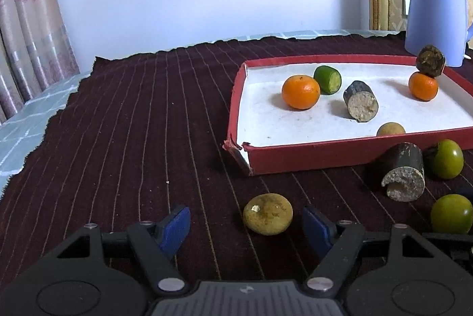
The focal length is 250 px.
Is the yellow-brown fruit more than 2 inches in width? -> no
Where along the depth axis is the blue kettle, counting from the camera? Use inches. Round it. -> 13
From the camera's point of view, is the red tray or the yellow-brown fruit farther away? -> red tray
